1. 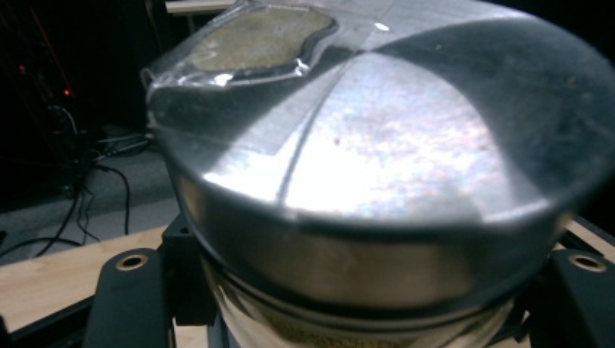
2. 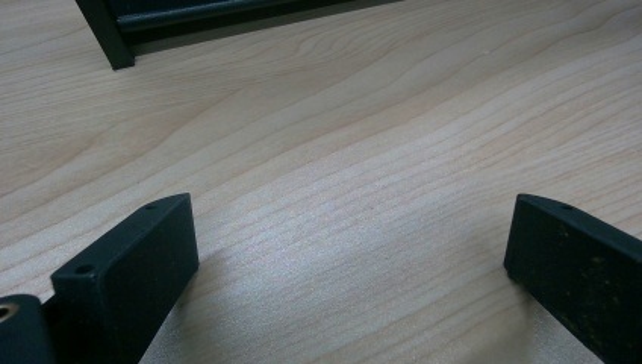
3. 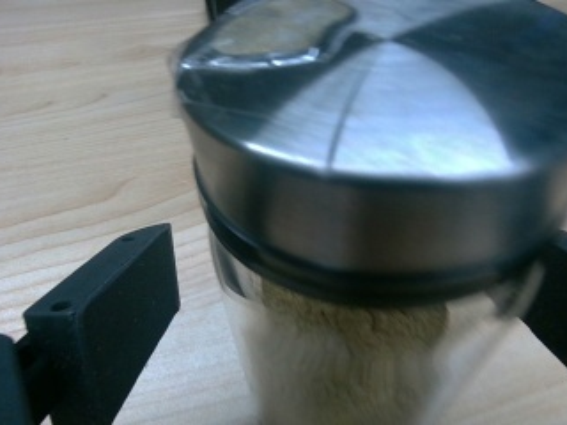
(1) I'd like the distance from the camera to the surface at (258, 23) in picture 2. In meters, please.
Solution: 0.23 meters.
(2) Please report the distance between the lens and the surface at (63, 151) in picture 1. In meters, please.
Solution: 1.34 meters.
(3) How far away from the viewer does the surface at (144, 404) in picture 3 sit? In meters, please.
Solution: 0.12 meters.
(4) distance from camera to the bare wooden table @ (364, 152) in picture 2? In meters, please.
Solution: 0.16 meters.
